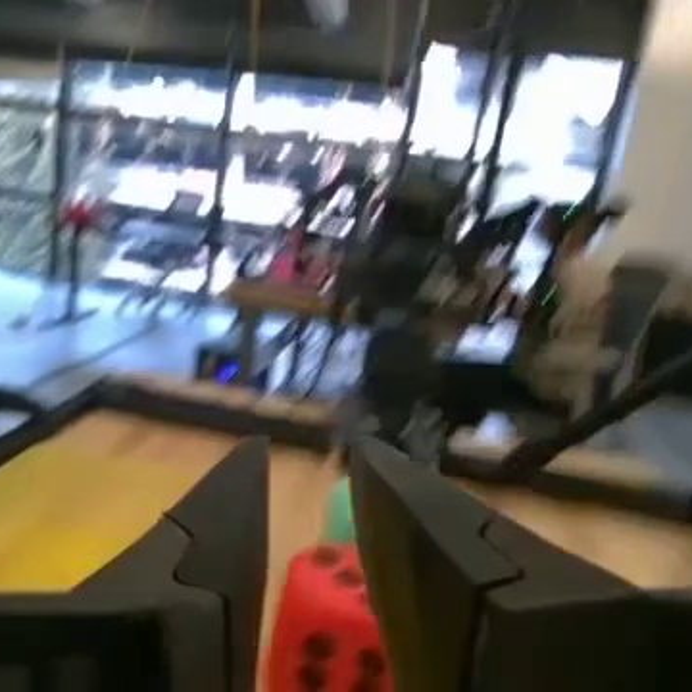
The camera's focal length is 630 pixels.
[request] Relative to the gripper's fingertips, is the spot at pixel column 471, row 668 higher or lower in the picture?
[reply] The spot at pixel column 471, row 668 is lower in the picture.
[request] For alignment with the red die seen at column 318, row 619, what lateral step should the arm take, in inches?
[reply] Close to 0.8 in to the right.
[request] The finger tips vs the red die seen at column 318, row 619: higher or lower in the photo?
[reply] In the photo, the finger tips appear higher than the red die seen at column 318, row 619.
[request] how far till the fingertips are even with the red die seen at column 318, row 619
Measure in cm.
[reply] 16.1 cm more.
